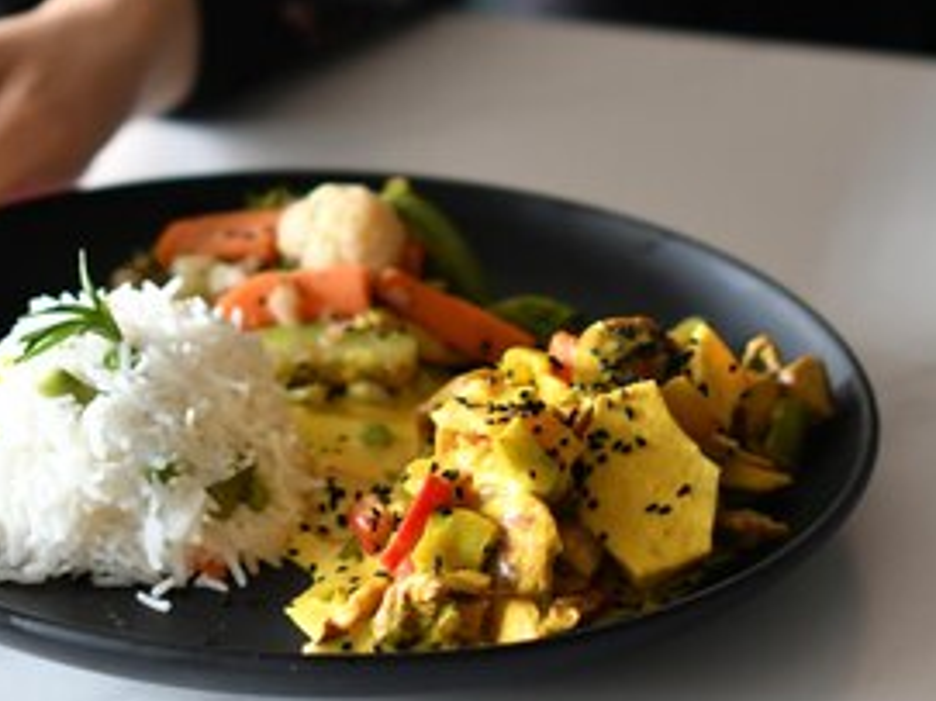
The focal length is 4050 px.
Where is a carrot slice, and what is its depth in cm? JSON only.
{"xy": [450, 315], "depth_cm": 97.8}
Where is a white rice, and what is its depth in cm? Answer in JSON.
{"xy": [119, 454], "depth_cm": 88.2}
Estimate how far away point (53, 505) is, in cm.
87.6
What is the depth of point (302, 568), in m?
0.900
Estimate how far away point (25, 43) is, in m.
1.090
